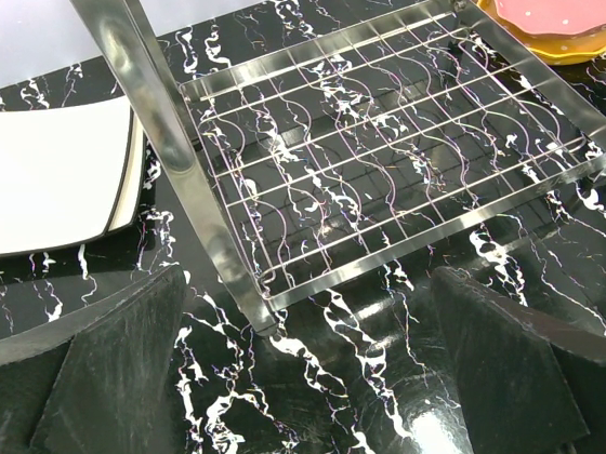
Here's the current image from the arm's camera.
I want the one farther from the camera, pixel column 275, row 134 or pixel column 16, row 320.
pixel column 275, row 134
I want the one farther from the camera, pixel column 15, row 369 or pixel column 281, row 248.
pixel column 281, row 248
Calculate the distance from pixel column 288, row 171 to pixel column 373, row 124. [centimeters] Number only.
12.2
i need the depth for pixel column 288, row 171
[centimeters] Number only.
49.3
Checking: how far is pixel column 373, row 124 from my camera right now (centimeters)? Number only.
51.5
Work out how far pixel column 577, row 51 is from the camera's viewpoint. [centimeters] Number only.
50.6
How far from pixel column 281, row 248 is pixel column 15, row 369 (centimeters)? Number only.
37.9
